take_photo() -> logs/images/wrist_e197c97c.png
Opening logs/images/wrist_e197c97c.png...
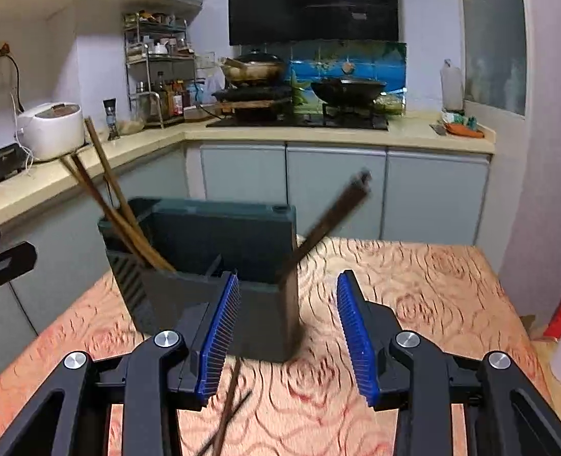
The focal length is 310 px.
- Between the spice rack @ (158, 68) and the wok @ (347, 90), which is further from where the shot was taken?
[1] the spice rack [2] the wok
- [1] the spice rack
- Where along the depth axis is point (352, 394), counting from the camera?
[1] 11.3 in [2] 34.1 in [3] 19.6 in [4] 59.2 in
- [1] 11.3 in
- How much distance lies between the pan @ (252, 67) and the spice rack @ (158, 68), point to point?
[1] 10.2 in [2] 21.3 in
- [2] 21.3 in
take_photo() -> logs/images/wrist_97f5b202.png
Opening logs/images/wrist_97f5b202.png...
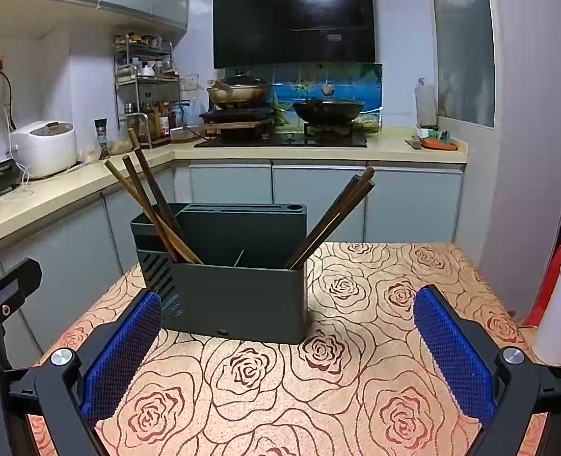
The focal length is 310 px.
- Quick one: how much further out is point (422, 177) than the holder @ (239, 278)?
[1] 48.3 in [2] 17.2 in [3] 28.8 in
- [3] 28.8 in
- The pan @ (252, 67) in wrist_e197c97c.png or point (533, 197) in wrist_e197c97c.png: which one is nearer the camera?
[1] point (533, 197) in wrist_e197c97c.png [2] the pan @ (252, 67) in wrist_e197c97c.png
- [1] point (533, 197) in wrist_e197c97c.png
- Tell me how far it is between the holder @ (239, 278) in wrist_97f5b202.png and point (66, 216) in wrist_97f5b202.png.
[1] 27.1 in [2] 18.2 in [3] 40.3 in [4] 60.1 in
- [1] 27.1 in
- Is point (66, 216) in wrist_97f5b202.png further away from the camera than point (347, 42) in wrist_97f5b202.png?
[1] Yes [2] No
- [2] No
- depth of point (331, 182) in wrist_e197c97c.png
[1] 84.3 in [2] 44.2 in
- [2] 44.2 in
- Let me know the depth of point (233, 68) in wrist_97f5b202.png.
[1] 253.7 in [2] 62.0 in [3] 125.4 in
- [2] 62.0 in
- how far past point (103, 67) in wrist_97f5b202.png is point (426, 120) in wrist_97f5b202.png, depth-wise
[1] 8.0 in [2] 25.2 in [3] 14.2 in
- [1] 8.0 in
